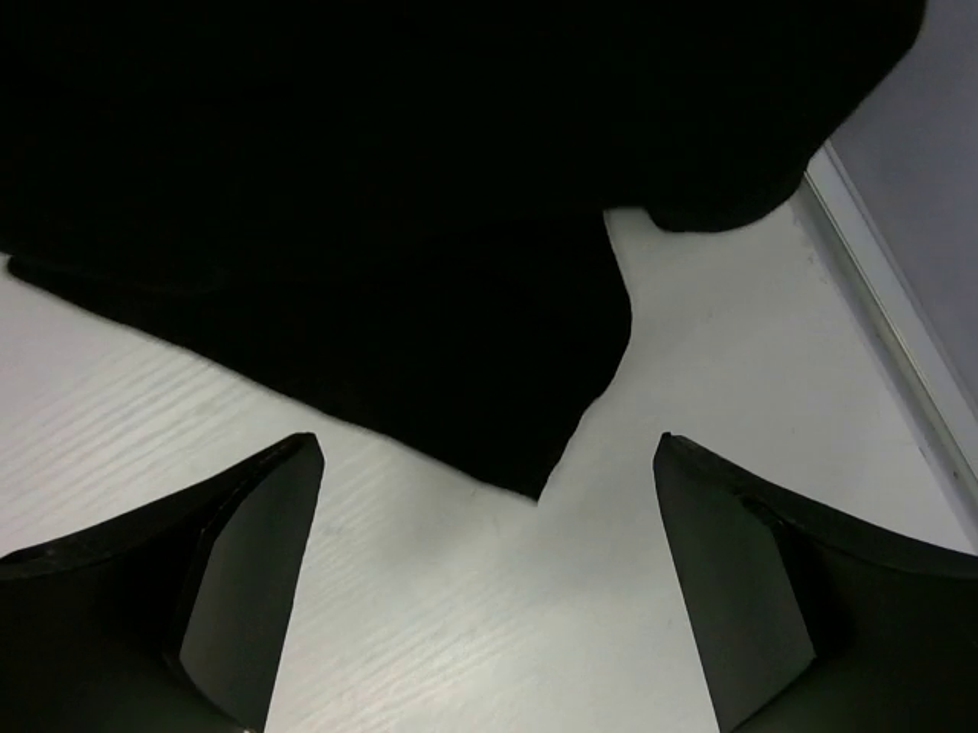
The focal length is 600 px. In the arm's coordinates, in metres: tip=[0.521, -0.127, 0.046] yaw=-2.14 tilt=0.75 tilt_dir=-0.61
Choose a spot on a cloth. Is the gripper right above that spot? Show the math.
Cloth: at (344, 199)
Going straight down, the gripper lands at: (481, 415)
Offset right in the picture: about -0.040 m
Offset up in the picture: about 0.066 m
Picture right, in the arm's axes = (cos(yaw), sin(yaw)) = (cos(-2.14), sin(-2.14)) = (-0.539, -0.842)
Picture up, in the arm's axes = (-sin(yaw), cos(yaw)) = (0.842, -0.539)
Move = offset right * picture right + offset up * picture up = -0.040 * (-0.539, -0.842) + 0.066 * (0.842, -0.539) = (0.077, -0.002) m
New position = tip + move = (0.521, -0.127) + (0.077, -0.002) = (0.598, -0.129) m
Length of the move = sqrt(0.077^2 + (-0.002)^2) = 0.077 m
Lined up (within 0.02 m)? 0.077 >= 0.02, so no
